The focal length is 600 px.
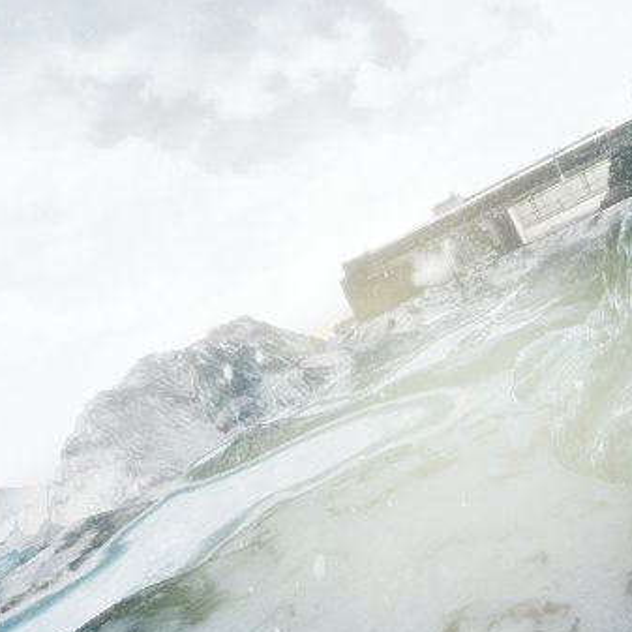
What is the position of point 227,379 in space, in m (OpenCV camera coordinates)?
(-4.95, 3.81, 36.30)

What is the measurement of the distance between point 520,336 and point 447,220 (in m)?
28.4

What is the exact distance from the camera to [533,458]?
33.6 ft

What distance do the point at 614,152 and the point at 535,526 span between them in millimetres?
35744

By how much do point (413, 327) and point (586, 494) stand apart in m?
29.0

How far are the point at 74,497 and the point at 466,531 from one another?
25.9 meters

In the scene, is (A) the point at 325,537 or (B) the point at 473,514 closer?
(B) the point at 473,514

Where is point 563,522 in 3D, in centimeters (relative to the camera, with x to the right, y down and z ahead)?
(345, 287, 788)

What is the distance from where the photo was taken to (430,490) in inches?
448

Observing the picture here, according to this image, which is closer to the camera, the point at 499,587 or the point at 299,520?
the point at 499,587

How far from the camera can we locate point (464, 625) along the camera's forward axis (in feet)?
22.4

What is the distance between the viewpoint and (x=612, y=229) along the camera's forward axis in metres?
10.1

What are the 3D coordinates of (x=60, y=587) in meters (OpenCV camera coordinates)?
(-8.01, 8.76, 20.41)

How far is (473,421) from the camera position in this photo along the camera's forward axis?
13745mm

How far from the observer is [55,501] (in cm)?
3093

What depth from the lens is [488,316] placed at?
92.5ft

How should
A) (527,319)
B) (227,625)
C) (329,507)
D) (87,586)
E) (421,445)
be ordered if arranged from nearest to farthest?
(227,625) < (329,507) < (421,445) < (87,586) < (527,319)

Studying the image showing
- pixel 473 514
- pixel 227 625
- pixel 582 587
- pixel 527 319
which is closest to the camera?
pixel 582 587

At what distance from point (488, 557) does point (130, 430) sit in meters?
27.7

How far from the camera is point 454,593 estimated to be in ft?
25.1

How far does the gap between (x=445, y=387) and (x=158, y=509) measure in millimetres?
12979

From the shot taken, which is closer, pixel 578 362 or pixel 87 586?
pixel 578 362

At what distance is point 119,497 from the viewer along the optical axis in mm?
28651
